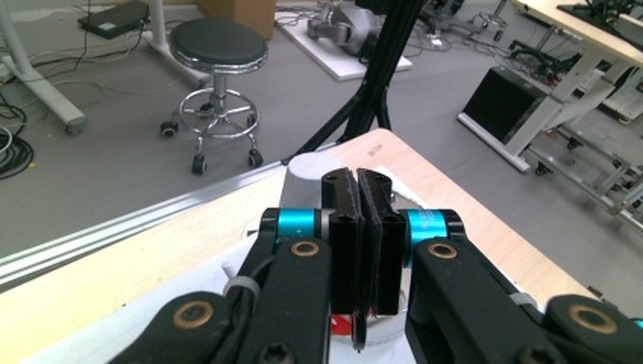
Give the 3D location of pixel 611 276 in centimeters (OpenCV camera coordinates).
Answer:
(126.9, 41.5, 142.9)

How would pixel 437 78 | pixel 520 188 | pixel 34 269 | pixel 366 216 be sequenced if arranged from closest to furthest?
pixel 366 216
pixel 34 269
pixel 520 188
pixel 437 78

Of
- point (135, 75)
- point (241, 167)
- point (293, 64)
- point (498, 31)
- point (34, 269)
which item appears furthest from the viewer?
point (498, 31)

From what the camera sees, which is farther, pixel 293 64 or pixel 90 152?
pixel 293 64

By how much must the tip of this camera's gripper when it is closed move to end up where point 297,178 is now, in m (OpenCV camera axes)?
(-0.017, -0.009, -0.005)

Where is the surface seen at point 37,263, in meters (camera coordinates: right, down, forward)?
(-0.797, 0.227, 0.913)

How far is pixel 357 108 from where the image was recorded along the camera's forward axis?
4.603 feet

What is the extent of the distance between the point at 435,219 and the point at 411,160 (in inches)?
21.53

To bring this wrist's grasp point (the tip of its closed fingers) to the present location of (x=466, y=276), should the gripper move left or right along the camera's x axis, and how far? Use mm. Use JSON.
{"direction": "right", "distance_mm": 18}

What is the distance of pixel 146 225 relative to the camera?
106.4cm

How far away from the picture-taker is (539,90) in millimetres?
1740

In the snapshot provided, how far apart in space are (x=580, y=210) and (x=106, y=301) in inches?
82.13

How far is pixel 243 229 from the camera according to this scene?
421 millimetres

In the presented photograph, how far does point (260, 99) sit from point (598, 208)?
1890mm

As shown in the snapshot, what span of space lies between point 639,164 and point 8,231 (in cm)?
337.0

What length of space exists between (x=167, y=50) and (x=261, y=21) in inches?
25.20

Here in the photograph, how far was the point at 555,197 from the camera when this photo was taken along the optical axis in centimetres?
173.2

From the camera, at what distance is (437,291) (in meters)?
0.061

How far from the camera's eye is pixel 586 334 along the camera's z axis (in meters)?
0.051

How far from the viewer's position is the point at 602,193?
1729 millimetres

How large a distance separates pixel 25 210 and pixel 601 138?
10.894ft

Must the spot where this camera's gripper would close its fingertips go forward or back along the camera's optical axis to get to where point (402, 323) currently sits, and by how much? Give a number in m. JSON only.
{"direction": "forward", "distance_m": 0.240}

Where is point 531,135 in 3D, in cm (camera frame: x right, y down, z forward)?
(111.7, -24.6, 174.1)

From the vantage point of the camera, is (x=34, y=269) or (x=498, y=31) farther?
(x=498, y=31)

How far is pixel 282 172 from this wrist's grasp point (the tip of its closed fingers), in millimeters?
402

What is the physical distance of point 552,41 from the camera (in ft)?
11.738

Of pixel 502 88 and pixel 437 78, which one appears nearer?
pixel 502 88
